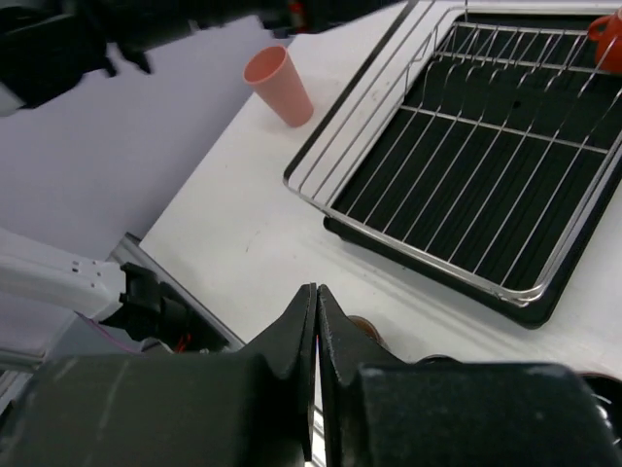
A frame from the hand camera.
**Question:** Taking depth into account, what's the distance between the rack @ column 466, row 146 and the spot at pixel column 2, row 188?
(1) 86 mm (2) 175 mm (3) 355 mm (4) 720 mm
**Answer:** 4

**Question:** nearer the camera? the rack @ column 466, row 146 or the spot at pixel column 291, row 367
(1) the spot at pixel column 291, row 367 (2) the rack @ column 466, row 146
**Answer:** 1

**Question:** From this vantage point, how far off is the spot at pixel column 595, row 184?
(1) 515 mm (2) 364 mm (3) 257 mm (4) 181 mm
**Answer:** 2

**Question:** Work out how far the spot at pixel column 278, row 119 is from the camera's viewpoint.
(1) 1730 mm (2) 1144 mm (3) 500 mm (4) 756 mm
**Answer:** 4

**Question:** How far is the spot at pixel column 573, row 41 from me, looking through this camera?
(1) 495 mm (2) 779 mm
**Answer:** 1

